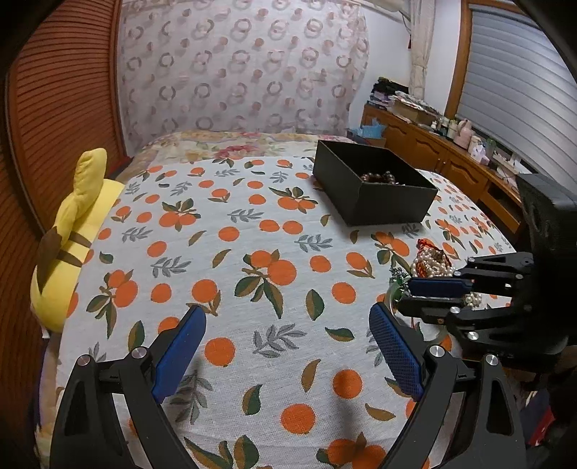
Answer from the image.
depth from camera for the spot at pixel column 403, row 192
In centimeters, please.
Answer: 22.0 cm
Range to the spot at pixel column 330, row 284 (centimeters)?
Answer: 18.3 cm
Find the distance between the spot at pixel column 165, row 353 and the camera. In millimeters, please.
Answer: 70 mm
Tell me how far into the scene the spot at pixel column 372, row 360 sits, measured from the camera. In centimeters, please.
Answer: 13.6 cm
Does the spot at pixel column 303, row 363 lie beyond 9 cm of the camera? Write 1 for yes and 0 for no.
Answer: 1
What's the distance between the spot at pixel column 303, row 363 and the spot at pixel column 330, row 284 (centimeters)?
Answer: 7.2 cm
